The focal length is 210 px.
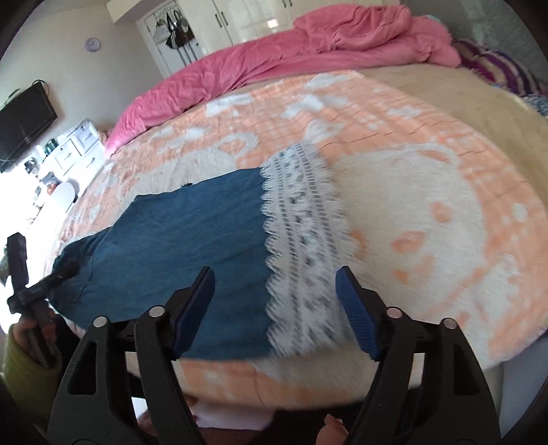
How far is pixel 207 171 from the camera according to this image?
33.0 centimetres

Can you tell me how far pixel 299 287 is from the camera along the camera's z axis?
143 mm

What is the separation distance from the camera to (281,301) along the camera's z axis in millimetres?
141

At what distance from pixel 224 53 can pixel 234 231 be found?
0.899 m

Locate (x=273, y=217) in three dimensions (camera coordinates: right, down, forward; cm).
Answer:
(0.0, 0.0, 19.3)

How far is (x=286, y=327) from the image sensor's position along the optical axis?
0.129 m

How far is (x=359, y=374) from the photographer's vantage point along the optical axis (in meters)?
0.105

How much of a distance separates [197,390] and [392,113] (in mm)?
453

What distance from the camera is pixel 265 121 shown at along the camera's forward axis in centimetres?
38.6

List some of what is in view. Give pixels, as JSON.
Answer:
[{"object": "wall TV", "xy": [24, 120]}, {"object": "white lace hem", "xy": [301, 260]}]

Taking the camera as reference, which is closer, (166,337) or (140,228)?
(166,337)

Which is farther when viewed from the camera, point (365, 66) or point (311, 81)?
point (365, 66)

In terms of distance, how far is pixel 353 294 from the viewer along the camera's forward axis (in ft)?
0.285

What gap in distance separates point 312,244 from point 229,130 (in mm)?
348

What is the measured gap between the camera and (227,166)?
31.6 centimetres

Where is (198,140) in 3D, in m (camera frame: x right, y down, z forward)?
(-0.172, -0.179, 0.440)

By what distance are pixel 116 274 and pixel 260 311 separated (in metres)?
0.217

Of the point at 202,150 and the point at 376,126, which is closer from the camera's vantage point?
the point at 376,126
